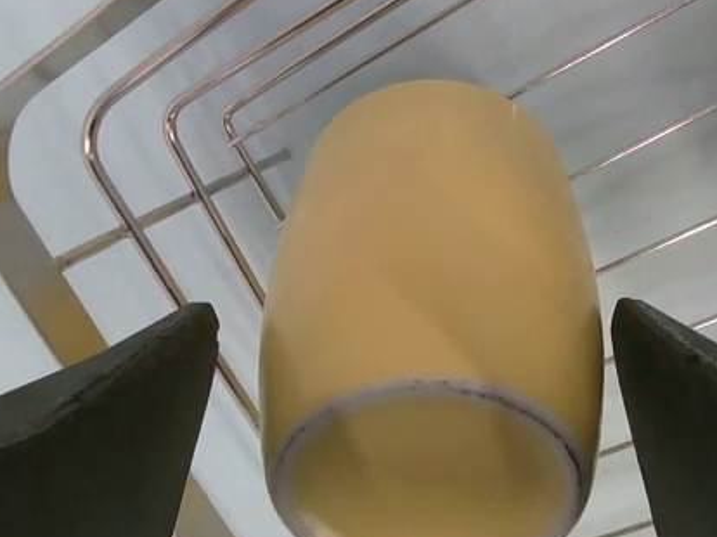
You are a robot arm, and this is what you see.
Depth reading at the mug at (425, 336)? Roughly is fine.
Answer: about 0.11 meters
Distance, the surface at (16, 236) to the mug at (425, 336)? Roughly is fine.
Answer: about 0.10 meters
Is distance camera to the surface at (16, 236) smaller than 0.1 meters? Return a boolean.
Answer: false
What's the camera depth reading for the surface at (523, 248)? Roughly is fine.
Answer: about 0.12 meters
does the surface at (194, 411) sit closer to the lens than the surface at (477, 347) does
Return a boolean.
Answer: false
i need the depth for the surface at (139, 262)
Roughly is fine.
Answer: about 0.27 meters
How far back from the lens is the surface at (175, 407)? Roughly is fine.
Answer: about 0.13 meters
